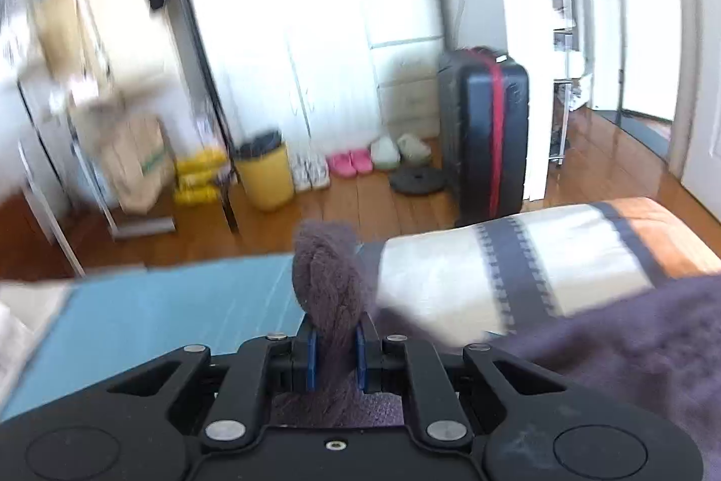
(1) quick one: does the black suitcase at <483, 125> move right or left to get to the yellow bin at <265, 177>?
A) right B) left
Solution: B
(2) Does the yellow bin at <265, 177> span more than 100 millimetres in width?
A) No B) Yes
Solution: B
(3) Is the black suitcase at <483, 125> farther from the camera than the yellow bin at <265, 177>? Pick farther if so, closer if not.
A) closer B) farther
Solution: A
